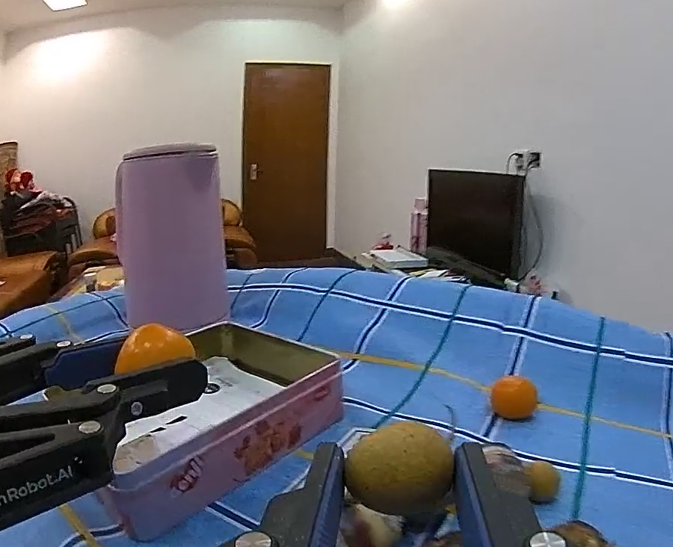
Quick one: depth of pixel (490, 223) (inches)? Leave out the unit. 76.8
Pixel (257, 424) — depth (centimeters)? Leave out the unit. 27.8
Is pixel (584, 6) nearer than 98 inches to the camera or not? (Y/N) Y
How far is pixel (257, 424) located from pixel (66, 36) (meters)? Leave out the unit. 5.074
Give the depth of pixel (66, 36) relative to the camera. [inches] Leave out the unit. 143.9
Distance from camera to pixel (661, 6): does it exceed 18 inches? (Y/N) Y
